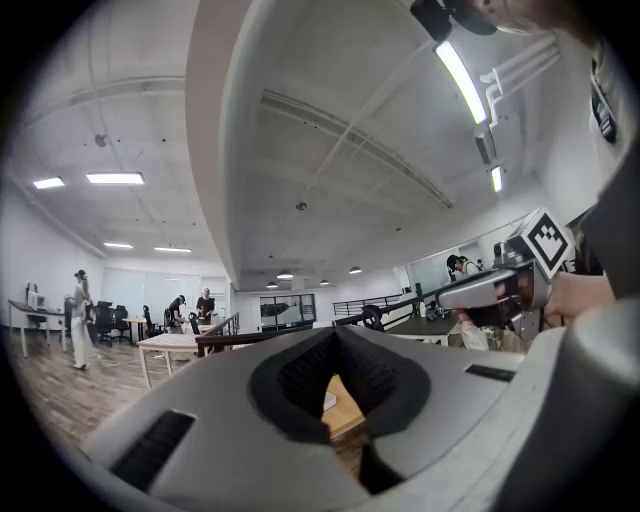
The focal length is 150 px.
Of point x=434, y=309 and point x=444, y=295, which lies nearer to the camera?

Point x=444, y=295.

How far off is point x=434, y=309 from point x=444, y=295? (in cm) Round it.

214cm.

